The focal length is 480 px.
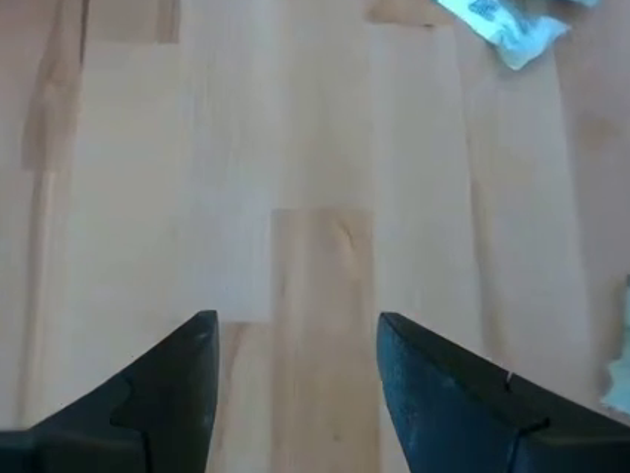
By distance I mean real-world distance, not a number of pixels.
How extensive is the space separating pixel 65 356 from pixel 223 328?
0.06 meters

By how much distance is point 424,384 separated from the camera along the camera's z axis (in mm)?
84

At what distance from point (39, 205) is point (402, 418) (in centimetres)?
17.3

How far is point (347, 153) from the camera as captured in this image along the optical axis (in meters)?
0.22

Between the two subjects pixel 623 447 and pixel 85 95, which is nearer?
pixel 623 447

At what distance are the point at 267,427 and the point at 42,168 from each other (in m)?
0.14

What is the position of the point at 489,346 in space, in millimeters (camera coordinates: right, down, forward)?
(70, 45, 203)

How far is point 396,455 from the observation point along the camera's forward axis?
188 mm

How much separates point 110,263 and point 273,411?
0.294ft

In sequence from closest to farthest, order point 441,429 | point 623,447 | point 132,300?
point 623,447, point 441,429, point 132,300

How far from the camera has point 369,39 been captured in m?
0.23

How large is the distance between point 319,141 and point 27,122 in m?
0.13

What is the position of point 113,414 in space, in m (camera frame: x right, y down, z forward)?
(-0.026, 0.023, 0.058)

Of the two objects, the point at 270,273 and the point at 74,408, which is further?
the point at 270,273

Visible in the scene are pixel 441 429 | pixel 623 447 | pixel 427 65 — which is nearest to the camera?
pixel 623 447

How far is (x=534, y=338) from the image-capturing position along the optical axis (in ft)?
0.68

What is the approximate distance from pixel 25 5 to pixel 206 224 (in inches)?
5.46

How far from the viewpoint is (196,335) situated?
89 millimetres

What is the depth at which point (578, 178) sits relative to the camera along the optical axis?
0.743 ft

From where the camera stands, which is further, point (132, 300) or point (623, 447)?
point (132, 300)

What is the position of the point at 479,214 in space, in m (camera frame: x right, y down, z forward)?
(0.070, -0.009, 0.217)

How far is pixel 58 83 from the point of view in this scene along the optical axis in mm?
206

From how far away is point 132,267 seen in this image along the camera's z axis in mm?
191
